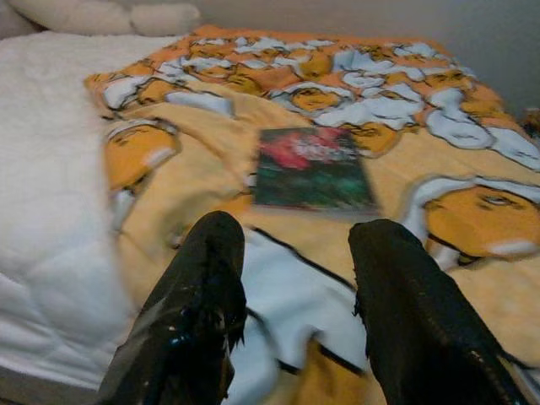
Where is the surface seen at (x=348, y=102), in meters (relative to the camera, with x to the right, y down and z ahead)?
(0.164, -0.200, 0.695)

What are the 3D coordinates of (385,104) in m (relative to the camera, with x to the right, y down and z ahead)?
(0.231, -0.193, 0.678)

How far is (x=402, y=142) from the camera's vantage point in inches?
21.22

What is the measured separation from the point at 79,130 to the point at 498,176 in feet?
2.21

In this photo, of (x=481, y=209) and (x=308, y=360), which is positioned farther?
(x=481, y=209)

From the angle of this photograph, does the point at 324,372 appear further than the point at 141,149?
No

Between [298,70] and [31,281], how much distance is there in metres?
0.69

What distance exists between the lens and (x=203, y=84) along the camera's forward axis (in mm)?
624

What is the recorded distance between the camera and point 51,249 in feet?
1.30

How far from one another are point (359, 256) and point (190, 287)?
0.05 metres

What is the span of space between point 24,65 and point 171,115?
0.77 metres

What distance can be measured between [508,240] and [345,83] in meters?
0.56

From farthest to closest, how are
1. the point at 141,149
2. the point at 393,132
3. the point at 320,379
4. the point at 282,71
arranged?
1. the point at 282,71
2. the point at 393,132
3. the point at 141,149
4. the point at 320,379

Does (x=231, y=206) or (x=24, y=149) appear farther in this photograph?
(x=24, y=149)

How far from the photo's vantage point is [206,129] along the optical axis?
49.7 cm

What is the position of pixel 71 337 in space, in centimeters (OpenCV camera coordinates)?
(-21.3, 14.7, 38.0)

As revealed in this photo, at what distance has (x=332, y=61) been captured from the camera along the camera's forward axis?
89.6 centimetres

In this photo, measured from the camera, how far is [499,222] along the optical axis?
0.38 m

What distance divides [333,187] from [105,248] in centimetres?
26.8

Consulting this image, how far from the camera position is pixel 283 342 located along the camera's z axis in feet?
0.91

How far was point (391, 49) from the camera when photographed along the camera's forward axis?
1.08 meters

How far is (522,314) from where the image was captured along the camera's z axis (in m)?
0.30

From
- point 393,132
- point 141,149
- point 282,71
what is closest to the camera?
point 141,149
